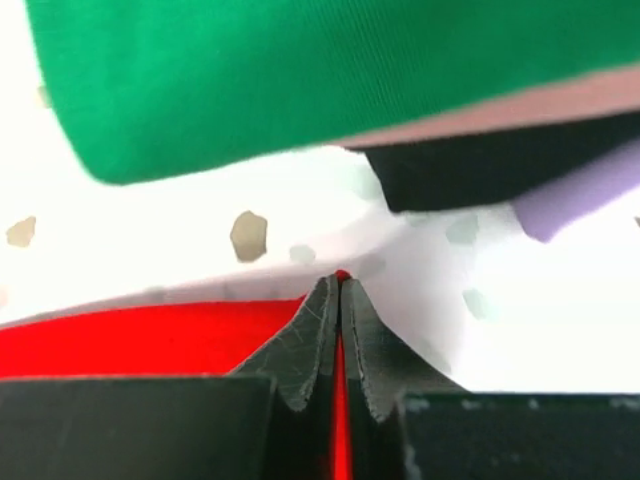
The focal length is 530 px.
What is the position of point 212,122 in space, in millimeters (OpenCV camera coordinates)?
(-20, -22, 97)

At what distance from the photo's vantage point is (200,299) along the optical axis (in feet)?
0.640

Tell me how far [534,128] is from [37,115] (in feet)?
0.550

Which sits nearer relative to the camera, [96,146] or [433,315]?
[96,146]

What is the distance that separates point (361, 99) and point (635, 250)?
0.121 metres

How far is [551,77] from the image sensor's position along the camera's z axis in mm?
78

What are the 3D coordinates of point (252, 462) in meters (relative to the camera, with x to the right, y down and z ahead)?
(-0.004, 0.014, 0.033)

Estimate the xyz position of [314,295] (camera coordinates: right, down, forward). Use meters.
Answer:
(-0.001, 0.014, 0.128)

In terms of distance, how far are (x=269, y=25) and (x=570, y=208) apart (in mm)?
98

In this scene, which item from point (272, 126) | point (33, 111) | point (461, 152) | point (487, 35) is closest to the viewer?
point (487, 35)

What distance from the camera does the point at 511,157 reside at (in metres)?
0.136

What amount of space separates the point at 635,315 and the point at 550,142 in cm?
7.3

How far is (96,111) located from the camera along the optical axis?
104 mm

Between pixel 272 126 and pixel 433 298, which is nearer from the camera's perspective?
pixel 272 126

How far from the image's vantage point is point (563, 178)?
13.6 cm

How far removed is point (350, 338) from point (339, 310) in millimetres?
21

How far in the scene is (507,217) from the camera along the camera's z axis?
165 mm

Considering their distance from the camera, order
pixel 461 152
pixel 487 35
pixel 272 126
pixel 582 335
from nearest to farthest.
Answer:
pixel 487 35, pixel 272 126, pixel 461 152, pixel 582 335

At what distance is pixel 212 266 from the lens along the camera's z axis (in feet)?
0.626

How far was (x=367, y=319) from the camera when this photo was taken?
10.9cm

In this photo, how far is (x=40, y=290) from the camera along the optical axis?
208 millimetres

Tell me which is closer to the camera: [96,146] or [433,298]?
[96,146]

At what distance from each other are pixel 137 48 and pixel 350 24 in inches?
1.65
